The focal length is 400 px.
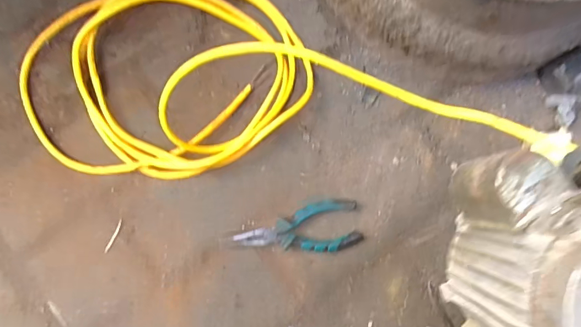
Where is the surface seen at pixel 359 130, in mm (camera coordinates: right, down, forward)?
(86, -42, 490)

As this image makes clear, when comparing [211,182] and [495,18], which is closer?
[495,18]

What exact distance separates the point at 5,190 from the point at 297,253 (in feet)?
1.148

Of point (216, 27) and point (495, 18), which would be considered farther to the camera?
point (216, 27)

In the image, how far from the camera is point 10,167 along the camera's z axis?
487mm

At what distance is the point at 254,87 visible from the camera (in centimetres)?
49.6

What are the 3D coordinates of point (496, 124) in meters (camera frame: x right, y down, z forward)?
(0.206, -0.039, 0.382)

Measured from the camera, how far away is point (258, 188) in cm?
48.9

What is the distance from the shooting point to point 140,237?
48.2cm

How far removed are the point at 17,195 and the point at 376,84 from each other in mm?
430

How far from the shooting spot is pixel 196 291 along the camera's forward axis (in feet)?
1.558

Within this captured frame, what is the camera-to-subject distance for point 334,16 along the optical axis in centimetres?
50.4

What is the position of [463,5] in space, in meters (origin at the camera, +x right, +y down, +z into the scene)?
(0.172, -0.156, 0.381)

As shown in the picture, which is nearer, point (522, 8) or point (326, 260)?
point (522, 8)

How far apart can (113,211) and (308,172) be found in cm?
23.6

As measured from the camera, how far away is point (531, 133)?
1.233ft

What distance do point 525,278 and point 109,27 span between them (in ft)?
1.693

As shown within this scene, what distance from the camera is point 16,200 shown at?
0.486m

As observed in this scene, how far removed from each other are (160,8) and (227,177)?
0.226 meters

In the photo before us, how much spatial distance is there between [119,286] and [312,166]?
0.266m

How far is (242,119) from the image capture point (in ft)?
1.649
